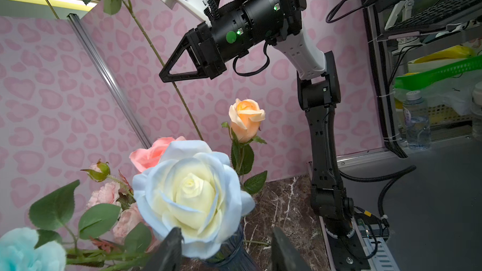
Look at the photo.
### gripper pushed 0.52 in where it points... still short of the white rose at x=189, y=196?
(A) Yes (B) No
A

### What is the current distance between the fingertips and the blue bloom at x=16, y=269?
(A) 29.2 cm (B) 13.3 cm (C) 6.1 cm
B

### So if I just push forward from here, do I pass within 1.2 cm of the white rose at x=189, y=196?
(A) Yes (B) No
B

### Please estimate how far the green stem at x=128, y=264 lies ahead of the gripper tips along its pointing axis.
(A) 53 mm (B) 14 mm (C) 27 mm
A

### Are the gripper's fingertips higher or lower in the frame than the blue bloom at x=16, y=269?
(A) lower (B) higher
B

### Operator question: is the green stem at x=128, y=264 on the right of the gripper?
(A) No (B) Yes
A

